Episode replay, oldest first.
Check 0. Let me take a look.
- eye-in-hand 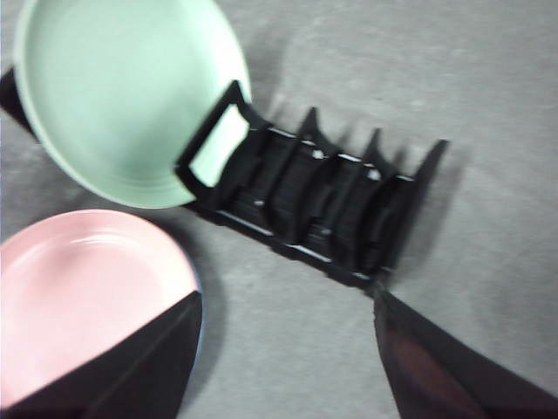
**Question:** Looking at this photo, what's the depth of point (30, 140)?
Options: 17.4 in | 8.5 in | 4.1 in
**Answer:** 17.4 in

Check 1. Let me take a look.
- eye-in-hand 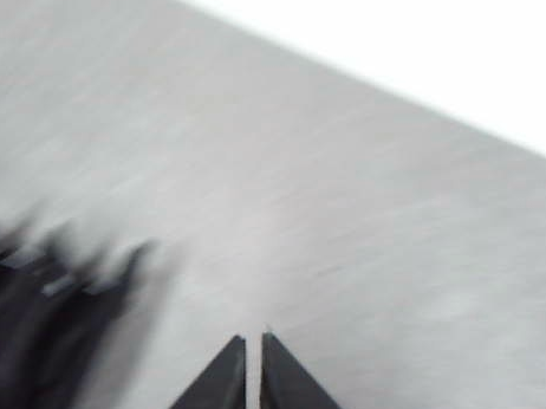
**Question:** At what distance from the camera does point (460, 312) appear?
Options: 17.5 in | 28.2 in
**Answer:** 17.5 in

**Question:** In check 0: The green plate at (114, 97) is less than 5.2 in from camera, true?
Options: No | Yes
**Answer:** No

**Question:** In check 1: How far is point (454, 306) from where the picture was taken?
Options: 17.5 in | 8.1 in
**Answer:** 17.5 in

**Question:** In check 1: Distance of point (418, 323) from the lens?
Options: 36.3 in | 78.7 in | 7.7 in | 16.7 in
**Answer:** 16.7 in

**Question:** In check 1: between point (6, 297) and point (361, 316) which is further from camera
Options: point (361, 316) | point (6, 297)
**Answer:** point (361, 316)

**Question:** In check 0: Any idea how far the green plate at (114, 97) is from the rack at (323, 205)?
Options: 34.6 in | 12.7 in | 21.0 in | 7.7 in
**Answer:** 7.7 in

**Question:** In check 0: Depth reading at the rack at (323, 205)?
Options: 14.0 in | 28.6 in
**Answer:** 14.0 in

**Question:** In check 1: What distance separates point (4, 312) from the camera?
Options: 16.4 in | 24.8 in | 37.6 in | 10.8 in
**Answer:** 10.8 in

